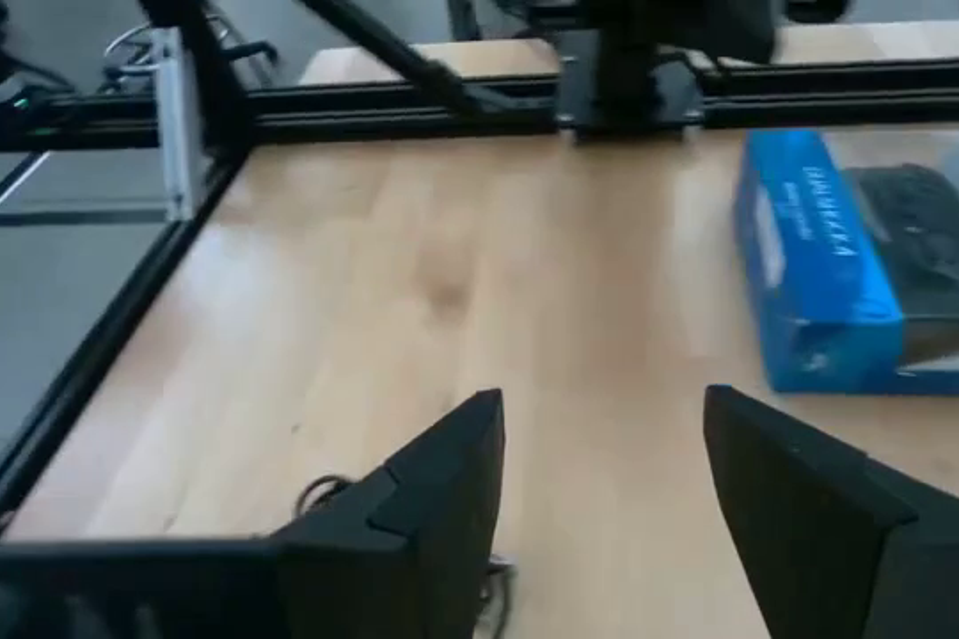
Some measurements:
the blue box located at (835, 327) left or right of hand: Right
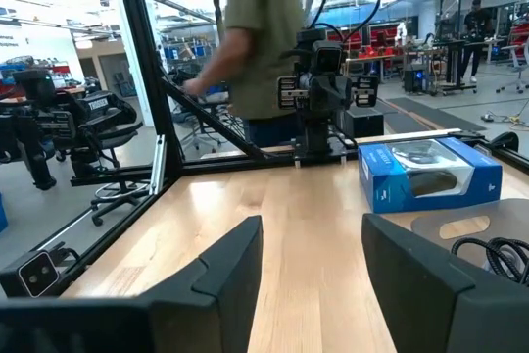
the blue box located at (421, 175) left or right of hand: Right
